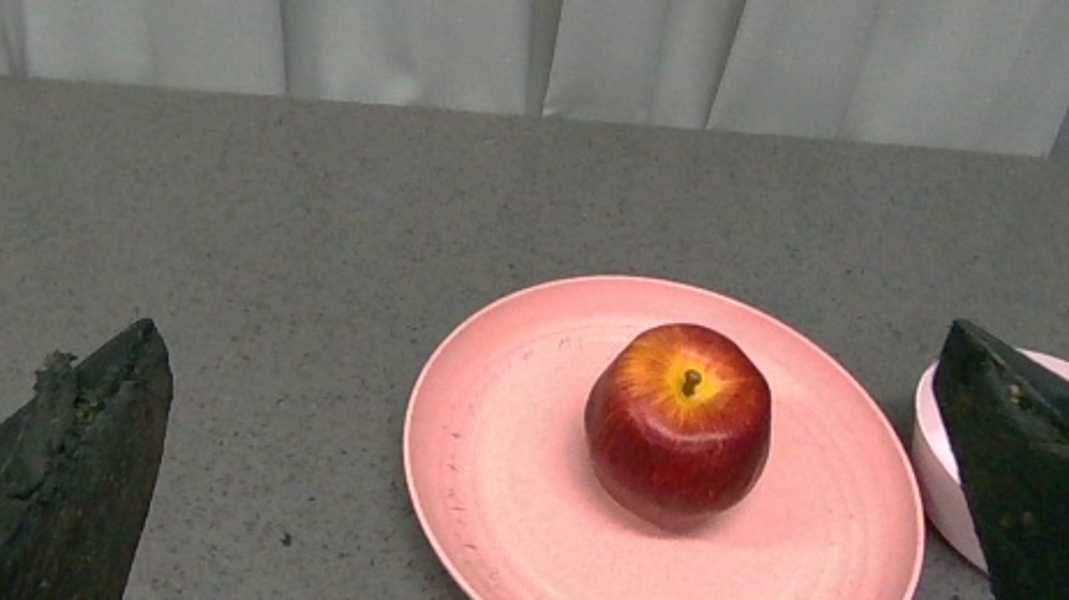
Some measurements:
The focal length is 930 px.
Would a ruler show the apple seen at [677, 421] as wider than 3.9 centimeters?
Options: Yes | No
Yes
